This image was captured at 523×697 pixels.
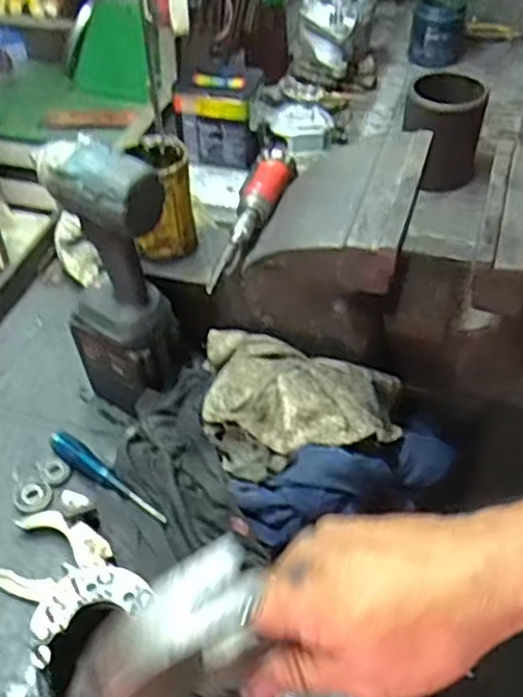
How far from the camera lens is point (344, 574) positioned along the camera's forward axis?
328mm

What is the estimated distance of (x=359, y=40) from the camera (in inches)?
51.18

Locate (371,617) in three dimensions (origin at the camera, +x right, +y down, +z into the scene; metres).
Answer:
(0.050, 0.121, 0.314)

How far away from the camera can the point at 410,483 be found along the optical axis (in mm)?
768

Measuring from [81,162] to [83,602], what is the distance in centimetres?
37.4

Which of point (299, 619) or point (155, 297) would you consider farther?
point (155, 297)

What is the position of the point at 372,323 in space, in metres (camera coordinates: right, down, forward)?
(0.112, -0.024, 0.738)

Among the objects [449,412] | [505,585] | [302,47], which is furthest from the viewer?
[302,47]

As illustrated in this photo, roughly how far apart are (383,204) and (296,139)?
570mm

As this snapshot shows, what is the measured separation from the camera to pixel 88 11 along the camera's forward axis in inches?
53.73

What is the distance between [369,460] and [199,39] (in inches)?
27.77

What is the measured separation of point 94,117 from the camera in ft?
4.530

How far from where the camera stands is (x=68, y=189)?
63.0cm

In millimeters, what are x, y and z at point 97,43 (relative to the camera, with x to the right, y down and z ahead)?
(-315, -577, 1396)

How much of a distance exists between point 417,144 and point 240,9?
0.528 m

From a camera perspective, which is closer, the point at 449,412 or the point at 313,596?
the point at 313,596

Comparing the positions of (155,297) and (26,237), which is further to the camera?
(26,237)

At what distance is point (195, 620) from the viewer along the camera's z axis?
0.948ft

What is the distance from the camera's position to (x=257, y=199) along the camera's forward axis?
778 mm

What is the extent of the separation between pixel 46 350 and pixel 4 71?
1034 millimetres

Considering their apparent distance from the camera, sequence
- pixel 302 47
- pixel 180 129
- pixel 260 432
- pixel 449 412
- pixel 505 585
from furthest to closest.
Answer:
pixel 302 47
pixel 180 129
pixel 449 412
pixel 260 432
pixel 505 585

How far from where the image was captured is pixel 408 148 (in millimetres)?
741

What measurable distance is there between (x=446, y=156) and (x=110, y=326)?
2.021 ft
